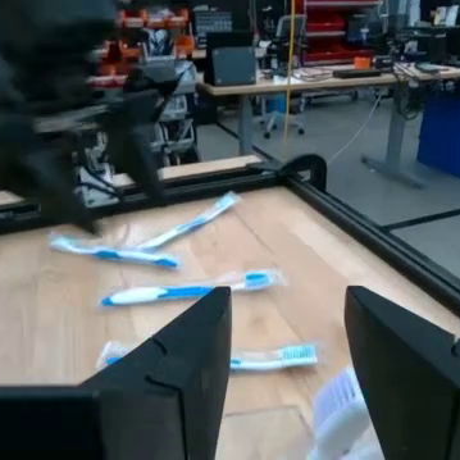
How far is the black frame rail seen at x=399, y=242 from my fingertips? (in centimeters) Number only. 43.7
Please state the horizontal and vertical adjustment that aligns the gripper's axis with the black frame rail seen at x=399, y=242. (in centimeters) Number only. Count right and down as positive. (17.5, 13.7)
